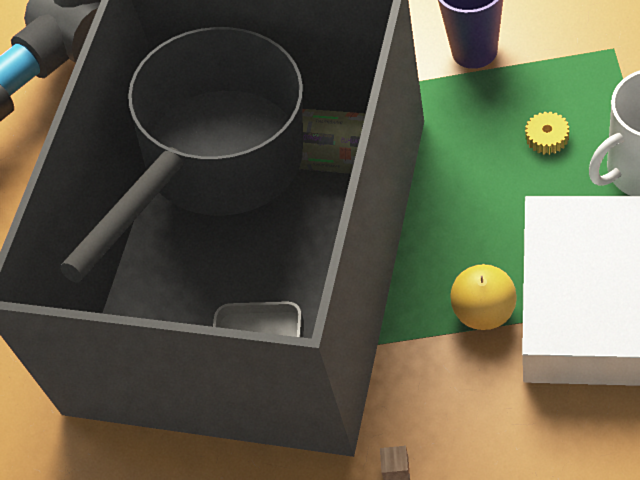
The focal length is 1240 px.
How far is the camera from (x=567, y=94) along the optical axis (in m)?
1.356

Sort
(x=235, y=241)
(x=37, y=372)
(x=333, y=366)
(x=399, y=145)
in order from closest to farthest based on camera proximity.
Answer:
(x=333, y=366) → (x=37, y=372) → (x=399, y=145) → (x=235, y=241)

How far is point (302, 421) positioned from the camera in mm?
1116

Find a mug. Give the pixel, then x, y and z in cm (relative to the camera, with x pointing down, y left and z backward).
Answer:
(622, 140), at (-9.7, -29.5, -120.7)

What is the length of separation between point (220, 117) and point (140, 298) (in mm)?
208

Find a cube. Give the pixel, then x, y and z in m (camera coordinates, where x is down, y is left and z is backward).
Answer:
(395, 463), at (0.204, -0.069, -1.129)

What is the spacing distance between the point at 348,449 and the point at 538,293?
0.230 meters

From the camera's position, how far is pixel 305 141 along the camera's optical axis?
129.8cm

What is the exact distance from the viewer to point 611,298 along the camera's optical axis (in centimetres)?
114.7

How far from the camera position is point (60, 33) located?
1.402m

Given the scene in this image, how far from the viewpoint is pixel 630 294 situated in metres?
1.147

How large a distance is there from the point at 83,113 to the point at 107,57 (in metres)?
0.075

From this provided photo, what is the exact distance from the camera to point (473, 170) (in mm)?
1320

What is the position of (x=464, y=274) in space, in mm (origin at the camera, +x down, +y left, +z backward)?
(33, -139, -1192)

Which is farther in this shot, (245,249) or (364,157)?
(245,249)

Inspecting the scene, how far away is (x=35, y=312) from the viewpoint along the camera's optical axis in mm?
1040

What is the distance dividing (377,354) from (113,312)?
28.3cm

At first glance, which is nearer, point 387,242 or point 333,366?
point 333,366

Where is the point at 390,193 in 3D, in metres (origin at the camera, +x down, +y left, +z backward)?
(-0.046, -0.069, -1.212)
